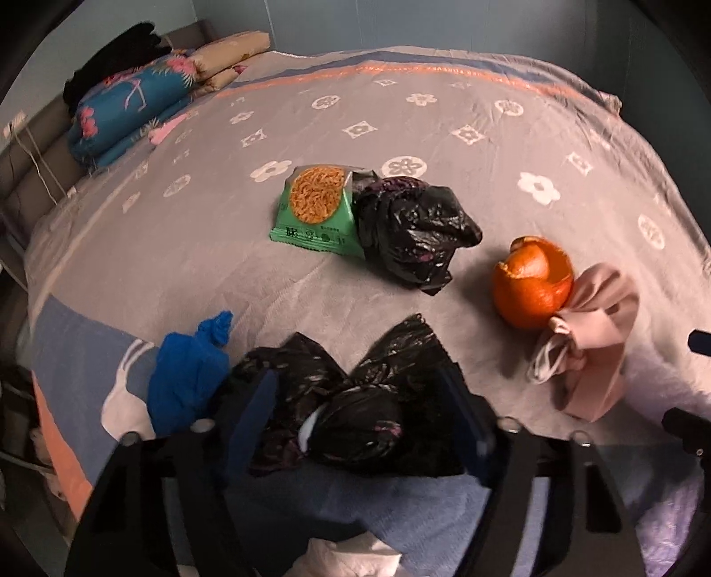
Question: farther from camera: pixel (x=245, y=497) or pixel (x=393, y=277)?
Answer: pixel (x=393, y=277)

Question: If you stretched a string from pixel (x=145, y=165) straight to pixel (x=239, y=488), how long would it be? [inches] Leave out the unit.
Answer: 25.0

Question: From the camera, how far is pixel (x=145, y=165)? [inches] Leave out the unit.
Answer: 16.0

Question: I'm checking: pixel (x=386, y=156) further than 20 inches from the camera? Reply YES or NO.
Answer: NO.

